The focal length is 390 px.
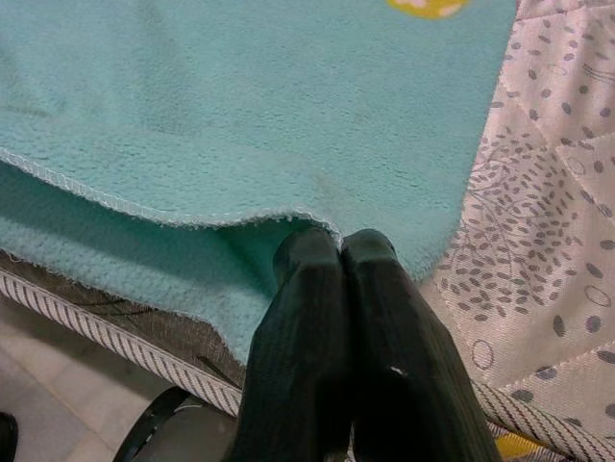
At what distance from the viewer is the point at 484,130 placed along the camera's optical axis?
0.210 metres

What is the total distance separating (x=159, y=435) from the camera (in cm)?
20.0

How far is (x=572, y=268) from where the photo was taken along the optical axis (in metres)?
0.175

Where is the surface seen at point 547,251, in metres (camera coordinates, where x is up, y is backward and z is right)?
(-0.010, -0.179, 0.110)

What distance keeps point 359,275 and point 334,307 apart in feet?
0.038

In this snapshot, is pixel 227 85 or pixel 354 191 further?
pixel 227 85

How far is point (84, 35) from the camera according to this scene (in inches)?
8.25

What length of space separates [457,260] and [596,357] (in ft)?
0.209

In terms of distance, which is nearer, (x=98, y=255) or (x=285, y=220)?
(x=285, y=220)

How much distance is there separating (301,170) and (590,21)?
25.9 cm

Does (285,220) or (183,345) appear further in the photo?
(183,345)

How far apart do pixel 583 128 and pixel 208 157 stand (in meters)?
0.211

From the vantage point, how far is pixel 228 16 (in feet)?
0.754

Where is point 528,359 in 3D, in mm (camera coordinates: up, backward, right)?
(-51, -155, 87)

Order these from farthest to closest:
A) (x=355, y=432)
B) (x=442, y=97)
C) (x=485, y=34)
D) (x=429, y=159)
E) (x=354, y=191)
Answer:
1. (x=485, y=34)
2. (x=442, y=97)
3. (x=429, y=159)
4. (x=354, y=191)
5. (x=355, y=432)

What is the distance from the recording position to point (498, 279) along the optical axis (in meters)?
0.170

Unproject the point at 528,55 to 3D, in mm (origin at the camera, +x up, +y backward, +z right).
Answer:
(107, -241, 137)

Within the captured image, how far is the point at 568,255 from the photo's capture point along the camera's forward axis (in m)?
0.178

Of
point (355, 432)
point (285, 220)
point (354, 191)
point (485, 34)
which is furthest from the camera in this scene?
point (485, 34)

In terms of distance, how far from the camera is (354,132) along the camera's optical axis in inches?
7.54

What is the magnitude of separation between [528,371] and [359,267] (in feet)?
0.385

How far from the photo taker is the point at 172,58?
0.205m

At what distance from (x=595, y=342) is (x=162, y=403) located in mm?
215
